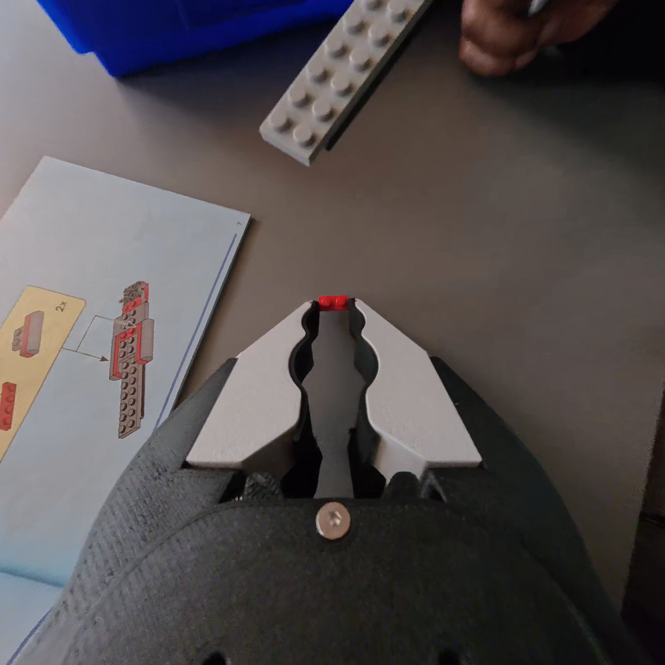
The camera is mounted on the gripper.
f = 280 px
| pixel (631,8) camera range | 20.7 cm. |
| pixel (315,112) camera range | 7.0 cm. |
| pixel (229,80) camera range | 19.4 cm. |
